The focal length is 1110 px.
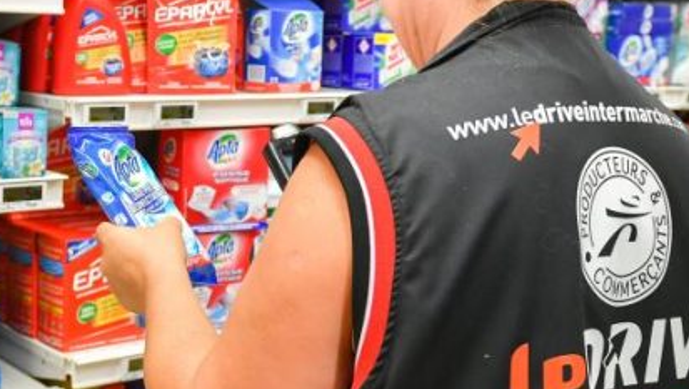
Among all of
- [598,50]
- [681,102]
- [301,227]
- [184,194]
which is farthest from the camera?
[681,102]

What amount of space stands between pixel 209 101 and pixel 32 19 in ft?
1.39

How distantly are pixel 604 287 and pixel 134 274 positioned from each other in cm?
61

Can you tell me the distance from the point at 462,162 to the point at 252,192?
1556 mm

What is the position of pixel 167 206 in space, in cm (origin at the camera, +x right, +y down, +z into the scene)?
(-34, 2, 214)

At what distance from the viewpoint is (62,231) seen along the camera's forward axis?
7.71ft

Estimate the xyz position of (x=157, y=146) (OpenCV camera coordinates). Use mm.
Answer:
(-492, -126, 2902)

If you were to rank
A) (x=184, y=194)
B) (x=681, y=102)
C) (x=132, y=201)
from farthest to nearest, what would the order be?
1. (x=681, y=102)
2. (x=184, y=194)
3. (x=132, y=201)

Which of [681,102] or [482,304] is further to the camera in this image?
[681,102]

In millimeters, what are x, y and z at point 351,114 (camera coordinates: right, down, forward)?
(6, -84, 1182)

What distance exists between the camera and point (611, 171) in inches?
48.6

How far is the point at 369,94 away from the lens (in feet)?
4.05

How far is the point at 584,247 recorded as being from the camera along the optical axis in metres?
1.20

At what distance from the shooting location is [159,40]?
2.46 metres

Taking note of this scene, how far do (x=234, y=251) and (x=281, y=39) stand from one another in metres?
0.52

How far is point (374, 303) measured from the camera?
1111 mm

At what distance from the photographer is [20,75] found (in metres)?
2.44

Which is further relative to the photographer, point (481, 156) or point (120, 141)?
point (120, 141)

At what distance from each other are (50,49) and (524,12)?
1351 mm

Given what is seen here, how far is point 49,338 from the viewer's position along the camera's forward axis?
7.83 ft

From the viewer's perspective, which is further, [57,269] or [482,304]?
[57,269]

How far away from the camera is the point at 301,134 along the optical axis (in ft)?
4.04

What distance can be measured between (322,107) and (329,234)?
5.55 feet
